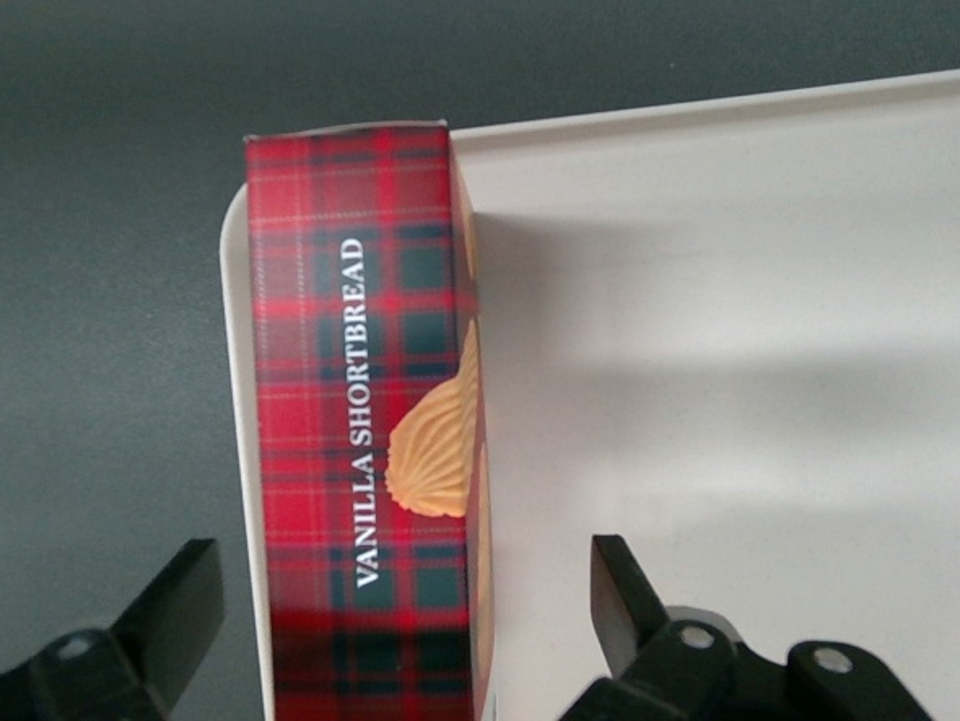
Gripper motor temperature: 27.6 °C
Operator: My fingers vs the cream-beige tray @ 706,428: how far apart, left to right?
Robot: 10cm to the right
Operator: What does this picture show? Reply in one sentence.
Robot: A red tartan box of vanilla shortbread stands at the left end of an off-white tray on a dark grey surface, with black gripper fingers in the lower part of the view.
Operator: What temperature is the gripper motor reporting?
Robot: 27.6 °C
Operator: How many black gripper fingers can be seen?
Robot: Two fingers
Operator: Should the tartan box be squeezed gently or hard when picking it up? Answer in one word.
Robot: Gently
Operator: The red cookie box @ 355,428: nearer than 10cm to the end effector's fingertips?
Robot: yes
